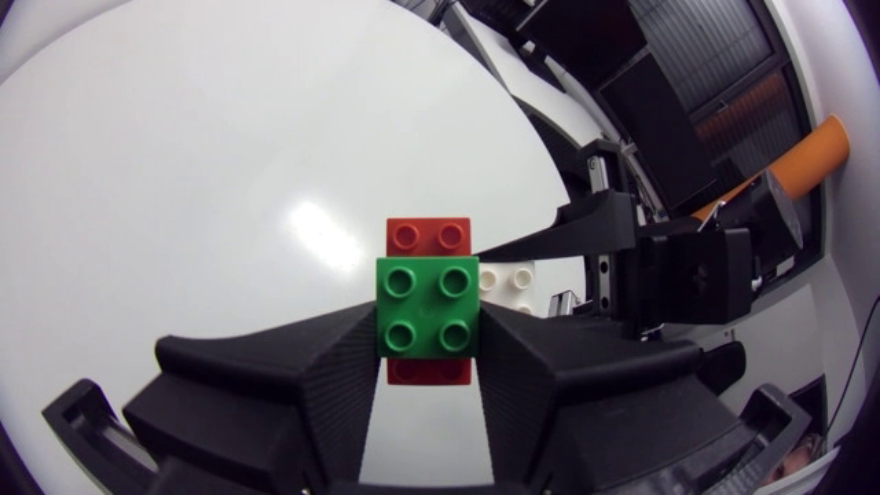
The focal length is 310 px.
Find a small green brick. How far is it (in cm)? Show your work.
Location: (426, 286)
Opposite edges: (427, 257), (427, 358)
Apparent span = 358 - 257 = 101 px
Physical span ≈ 3.3 cm
Distance = focal length × physical span / apparent span = 310 × 3.3 / 101 = 10.1 cm
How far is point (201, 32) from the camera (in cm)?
29.8
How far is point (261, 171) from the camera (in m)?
0.287
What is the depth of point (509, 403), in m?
0.060
